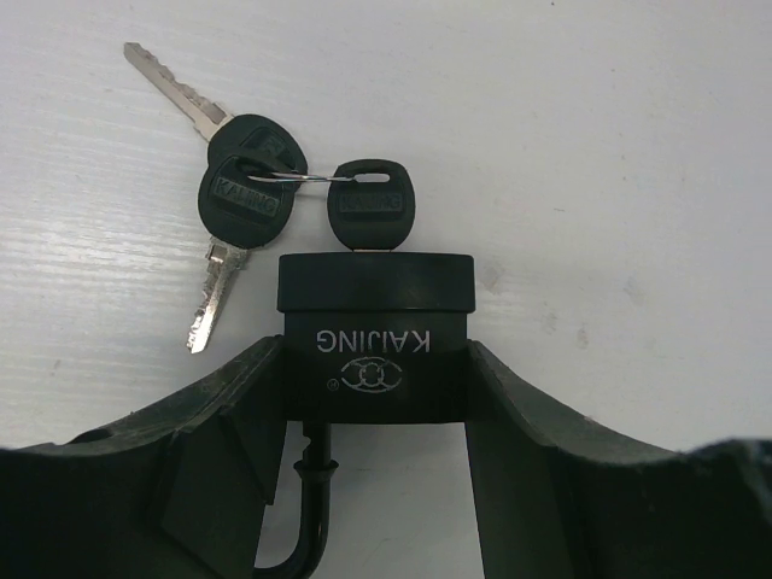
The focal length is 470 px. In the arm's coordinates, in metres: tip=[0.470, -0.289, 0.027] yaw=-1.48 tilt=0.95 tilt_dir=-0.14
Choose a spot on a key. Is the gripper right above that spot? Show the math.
Key: pixel (370, 211)
Where the gripper would land: (376, 345)
Offset right in the picture ≈ -0.004 m
Offset up in the picture ≈ 0.041 m
Picture right, in the arm's axes = (cos(yaw), sin(yaw)) = (cos(-1.48), sin(-1.48)) = (0.091, -0.996)
Picture up, in the arm's axes = (-sin(yaw), cos(yaw)) = (0.996, 0.091)
Move = offset right · picture right + offset up · picture up = -0.004 · (0.091, -0.996) + 0.041 · (0.996, 0.091) = (0.040, 0.008) m
Target = tip + move = (0.470, -0.289) + (0.040, 0.008) = (0.510, -0.281) m
Distance to move = √(0.040² + 0.008²) = 0.041 m
Lined up (within 0.02 m)? 0.041 ≥ 0.02, so no
